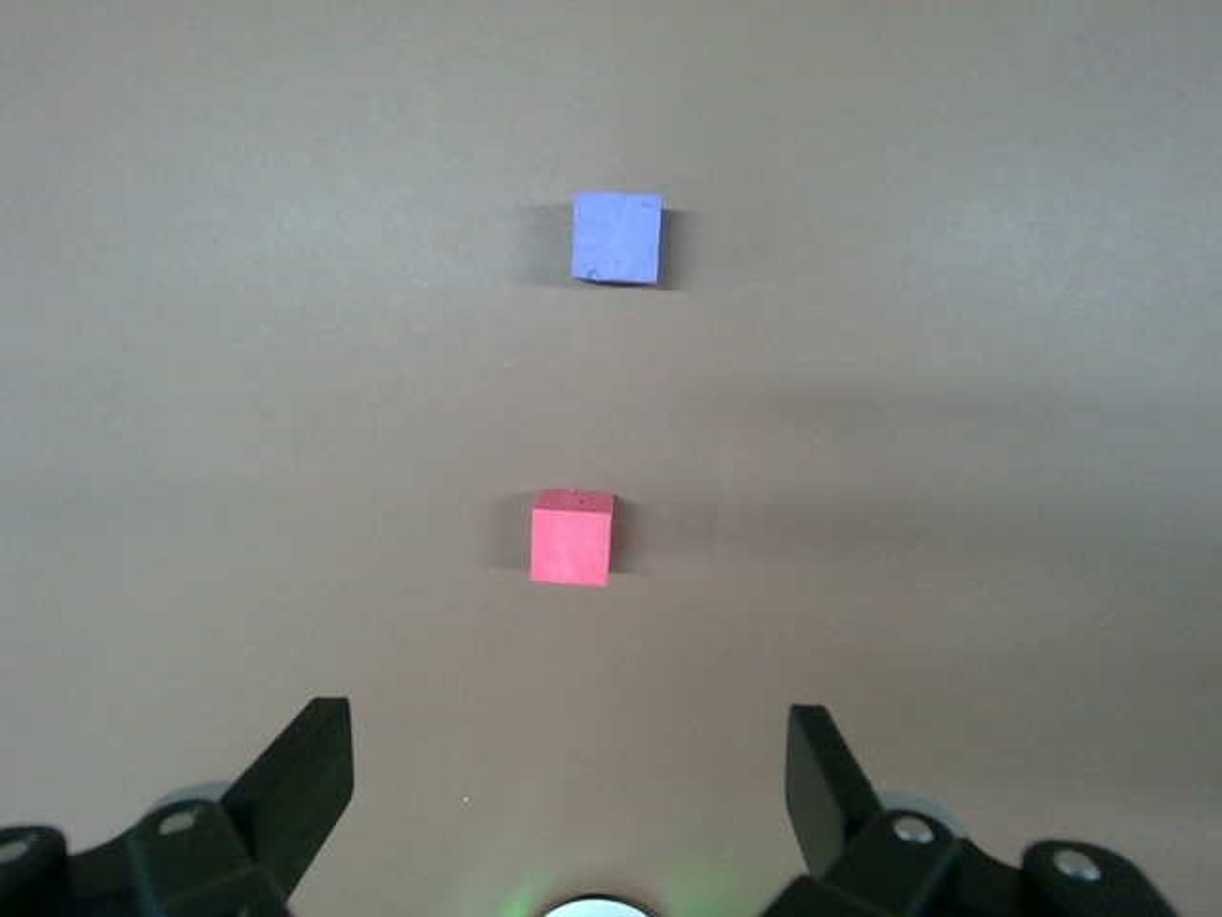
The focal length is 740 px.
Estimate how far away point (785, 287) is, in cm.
58.0
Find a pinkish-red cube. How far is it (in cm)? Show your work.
Pixel: (573, 537)
Endpoints: (567, 582), (575, 489)
Apparent span = √((575 - 567)² + (582 - 489)²) = 93 px
Real span ≈ 7.7 cm
Distance from the camera = focal length × real span / apparent span = 740 × 7.7 / 93 = 61.3 cm
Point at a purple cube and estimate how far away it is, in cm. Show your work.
Pixel: (617, 237)
Endpoints: (614, 283), (619, 194)
Apparent span = √((619 - 614)² + (283 - 194)²) = 89 px
Real span ≈ 6.1 cm
Distance from the camera = focal length × real span / apparent span = 740 × 6.1 / 89 = 50.7 cm
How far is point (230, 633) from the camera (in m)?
0.657
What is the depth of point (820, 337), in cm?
58.8
